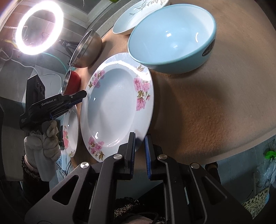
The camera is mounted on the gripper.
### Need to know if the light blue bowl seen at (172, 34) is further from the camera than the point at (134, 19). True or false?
False.

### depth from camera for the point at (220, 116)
94 mm.

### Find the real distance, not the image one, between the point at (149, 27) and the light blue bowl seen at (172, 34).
34 mm.

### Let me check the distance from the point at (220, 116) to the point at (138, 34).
147 mm.

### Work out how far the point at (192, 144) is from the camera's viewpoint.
108 mm.

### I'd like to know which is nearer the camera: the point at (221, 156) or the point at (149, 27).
The point at (221, 156).

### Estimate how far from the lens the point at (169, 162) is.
68 mm.

